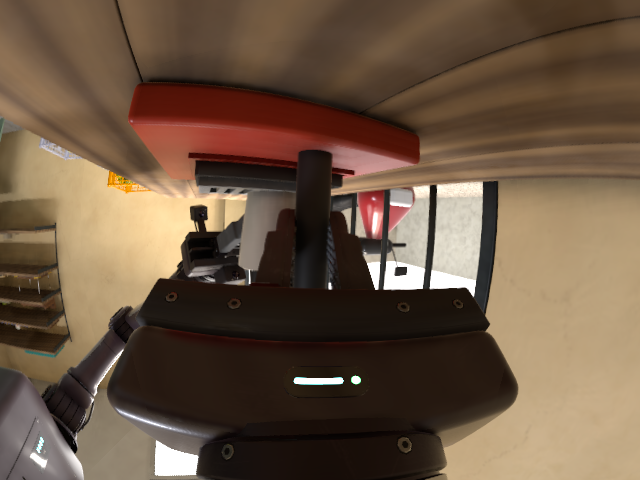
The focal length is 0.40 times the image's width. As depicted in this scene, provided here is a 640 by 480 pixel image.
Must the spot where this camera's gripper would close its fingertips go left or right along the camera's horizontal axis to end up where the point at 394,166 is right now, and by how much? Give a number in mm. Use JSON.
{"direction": "right", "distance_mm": 58}

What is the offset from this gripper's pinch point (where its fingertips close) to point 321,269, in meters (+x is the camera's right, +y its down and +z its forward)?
(0.007, 0.028, -0.017)

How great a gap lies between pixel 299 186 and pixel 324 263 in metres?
0.047

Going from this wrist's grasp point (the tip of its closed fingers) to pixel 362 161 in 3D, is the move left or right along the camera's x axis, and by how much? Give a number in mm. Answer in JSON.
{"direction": "right", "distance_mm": 34}

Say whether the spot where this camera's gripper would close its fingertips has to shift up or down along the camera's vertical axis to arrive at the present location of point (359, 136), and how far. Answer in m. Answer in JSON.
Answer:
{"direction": "up", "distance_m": 0.046}

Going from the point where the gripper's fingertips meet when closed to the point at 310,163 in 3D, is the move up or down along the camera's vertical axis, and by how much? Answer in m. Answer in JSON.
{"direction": "up", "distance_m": 0.033}

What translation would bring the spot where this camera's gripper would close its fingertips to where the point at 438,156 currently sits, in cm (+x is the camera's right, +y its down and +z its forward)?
(11.4, -6.5, 4.3)

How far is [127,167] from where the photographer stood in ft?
0.871

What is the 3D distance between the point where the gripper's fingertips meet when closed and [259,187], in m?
0.047

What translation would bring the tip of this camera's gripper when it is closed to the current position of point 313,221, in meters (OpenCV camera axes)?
(0.002, 0.000, -0.021)

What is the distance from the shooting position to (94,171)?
152.6 centimetres

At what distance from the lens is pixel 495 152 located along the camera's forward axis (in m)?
0.165

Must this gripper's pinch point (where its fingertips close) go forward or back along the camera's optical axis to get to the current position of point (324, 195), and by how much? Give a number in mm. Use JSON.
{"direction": "back", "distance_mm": 20}

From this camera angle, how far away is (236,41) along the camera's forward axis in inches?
2.69

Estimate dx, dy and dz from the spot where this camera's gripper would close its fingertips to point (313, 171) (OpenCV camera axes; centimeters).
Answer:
(0.2, -2.8, -2.4)

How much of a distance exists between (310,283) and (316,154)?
74mm

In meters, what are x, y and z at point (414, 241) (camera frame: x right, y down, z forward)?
(3.069, 0.049, 7.886)

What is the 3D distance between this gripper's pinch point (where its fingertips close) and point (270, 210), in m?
0.040

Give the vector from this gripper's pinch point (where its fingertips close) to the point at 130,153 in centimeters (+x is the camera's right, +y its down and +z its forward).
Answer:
(-19.1, -7.9, 3.9)

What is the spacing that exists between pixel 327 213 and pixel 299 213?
1.6cm
